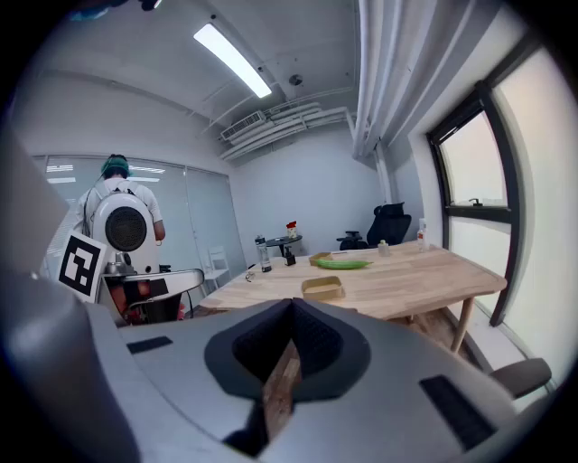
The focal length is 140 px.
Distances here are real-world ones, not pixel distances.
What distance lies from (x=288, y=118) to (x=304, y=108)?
0.333 meters

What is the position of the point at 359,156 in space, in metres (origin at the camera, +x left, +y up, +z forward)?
(-1.255, 1.341, 2.141)

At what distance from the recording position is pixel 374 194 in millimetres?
2131

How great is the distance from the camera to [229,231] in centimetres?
279.2

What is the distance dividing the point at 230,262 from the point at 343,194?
2604 mm

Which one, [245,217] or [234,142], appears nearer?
[234,142]

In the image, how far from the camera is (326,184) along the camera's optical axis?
2417mm

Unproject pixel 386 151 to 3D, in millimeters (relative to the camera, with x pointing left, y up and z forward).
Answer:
(-1522, 1254, 1710)

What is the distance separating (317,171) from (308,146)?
556 mm

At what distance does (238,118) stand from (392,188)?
3.221 meters

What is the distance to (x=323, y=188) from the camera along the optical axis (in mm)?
2442

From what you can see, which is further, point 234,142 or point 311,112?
point 234,142

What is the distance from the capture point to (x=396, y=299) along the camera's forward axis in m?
0.362

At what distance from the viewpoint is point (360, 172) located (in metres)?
2.172

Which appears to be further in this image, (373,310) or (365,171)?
(365,171)

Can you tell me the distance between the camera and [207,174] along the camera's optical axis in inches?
93.81

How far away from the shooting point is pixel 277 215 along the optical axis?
9.184 ft

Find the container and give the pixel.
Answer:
[322,288]
